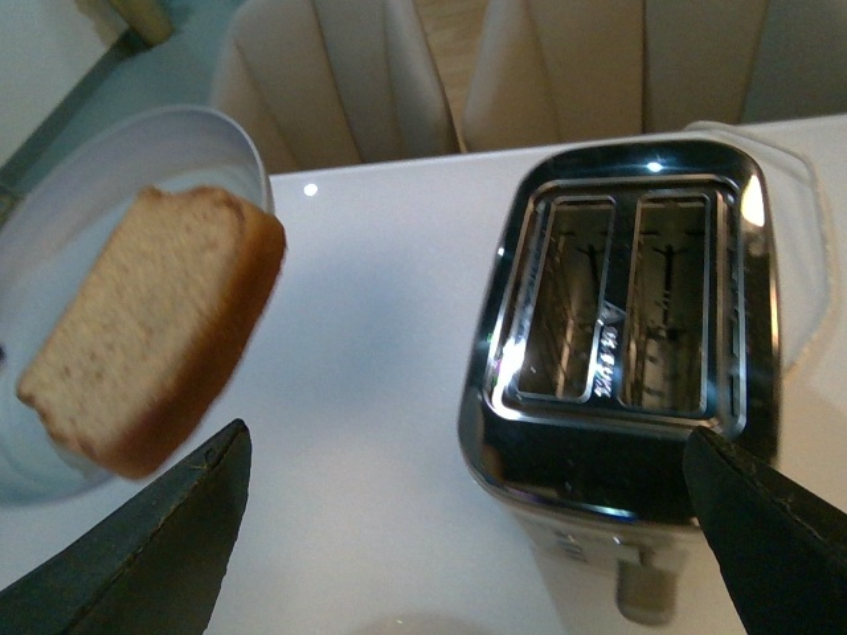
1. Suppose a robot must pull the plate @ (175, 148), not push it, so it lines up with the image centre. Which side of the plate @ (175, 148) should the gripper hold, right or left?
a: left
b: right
b
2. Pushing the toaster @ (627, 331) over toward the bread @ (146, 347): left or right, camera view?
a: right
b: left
b
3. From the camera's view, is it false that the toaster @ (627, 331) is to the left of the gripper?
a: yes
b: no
a
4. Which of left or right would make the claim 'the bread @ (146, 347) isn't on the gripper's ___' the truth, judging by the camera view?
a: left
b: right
b
